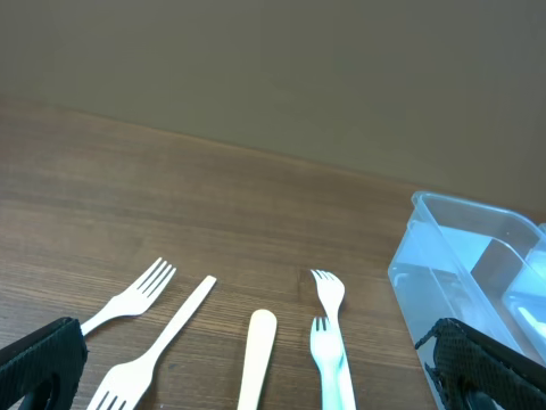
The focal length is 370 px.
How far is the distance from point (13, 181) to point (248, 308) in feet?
0.953

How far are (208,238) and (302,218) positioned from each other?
0.133 metres

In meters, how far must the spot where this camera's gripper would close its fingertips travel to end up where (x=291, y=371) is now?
0.212

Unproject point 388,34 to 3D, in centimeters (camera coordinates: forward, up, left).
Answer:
(51.9, 23.7, -16.1)

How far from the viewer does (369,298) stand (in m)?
0.376

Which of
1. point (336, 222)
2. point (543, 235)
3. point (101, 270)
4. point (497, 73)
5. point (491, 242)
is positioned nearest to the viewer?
point (101, 270)

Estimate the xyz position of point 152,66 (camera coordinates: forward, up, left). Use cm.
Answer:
(53.4, 20.2, 17.6)

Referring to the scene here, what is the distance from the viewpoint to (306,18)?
1.659 ft

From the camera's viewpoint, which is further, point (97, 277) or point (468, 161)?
point (468, 161)

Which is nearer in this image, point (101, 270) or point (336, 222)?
point (101, 270)

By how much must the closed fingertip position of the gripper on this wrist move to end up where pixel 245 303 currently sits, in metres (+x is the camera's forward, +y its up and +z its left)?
(0.234, -0.054, 0.021)

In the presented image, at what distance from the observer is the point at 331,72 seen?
54.6 cm

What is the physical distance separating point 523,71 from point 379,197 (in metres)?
0.276

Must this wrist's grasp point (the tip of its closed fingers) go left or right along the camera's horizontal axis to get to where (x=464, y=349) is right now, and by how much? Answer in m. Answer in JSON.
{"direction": "right", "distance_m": 0.047}

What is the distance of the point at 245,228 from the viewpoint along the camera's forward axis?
0.424 meters

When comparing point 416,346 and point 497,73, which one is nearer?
point 416,346

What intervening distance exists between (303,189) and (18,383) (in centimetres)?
48.1

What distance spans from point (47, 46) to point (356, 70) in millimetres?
447

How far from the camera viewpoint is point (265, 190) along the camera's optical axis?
19.99 inches

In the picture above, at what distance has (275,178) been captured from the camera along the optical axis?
0.547 m

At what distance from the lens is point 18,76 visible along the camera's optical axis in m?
0.534

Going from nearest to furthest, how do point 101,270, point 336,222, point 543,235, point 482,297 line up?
point 482,297 → point 101,270 → point 543,235 → point 336,222

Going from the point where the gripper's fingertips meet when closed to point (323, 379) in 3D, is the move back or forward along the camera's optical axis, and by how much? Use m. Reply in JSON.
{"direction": "forward", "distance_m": 0.186}

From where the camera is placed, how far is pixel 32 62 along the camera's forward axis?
1.718 feet

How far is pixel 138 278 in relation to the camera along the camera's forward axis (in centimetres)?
32.2

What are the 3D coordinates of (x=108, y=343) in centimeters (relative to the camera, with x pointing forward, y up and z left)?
(26.3, -10.1, 12.0)

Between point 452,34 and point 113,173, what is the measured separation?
49.4 centimetres
